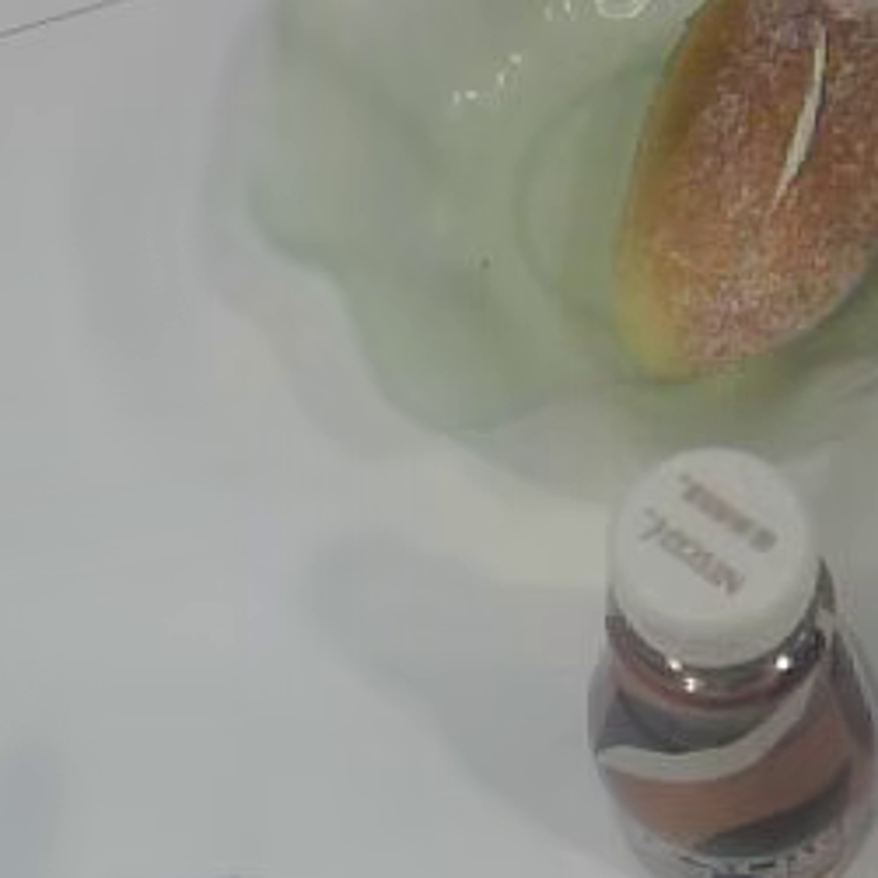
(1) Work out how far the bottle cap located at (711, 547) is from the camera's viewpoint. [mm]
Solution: ~258 mm.
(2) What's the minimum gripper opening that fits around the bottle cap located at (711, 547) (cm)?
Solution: ~3.1 cm.
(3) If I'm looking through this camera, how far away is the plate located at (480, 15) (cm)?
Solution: ~48.6 cm.
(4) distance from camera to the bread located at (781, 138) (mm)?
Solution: ~403 mm.
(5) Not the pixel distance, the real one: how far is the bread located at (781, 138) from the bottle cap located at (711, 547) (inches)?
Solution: ~7.0 in.
